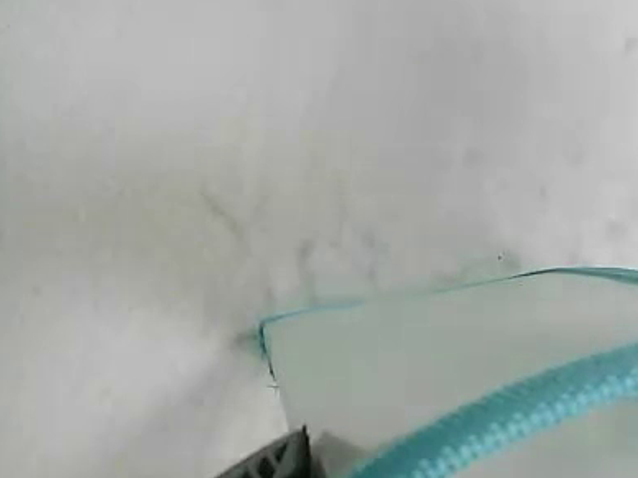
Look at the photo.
**Question:** What's the z-distance of the pouch seen at (568, 398) from the camera?
**Answer:** 11.0cm.

**Question:** How much distance lies between the pouch seen at (568, 398) and the spot at (523, 293), point to point?
**Answer:** 18.3cm.

**Question:** How far away from the viewer does the spot at (23, 33) sit?
**Answer:** 33.4cm.

**Question:** What's the z-distance of the spot at (60, 376) from the camera?
**Answer:** 29.3cm.

**Question:** how far is the spot at (92, 422) from the spot at (66, 120) in real life
**Answer:** 12.7cm.

**Question:** From the camera, how far is the spot at (66, 120)?
**Answer:** 32.3cm.

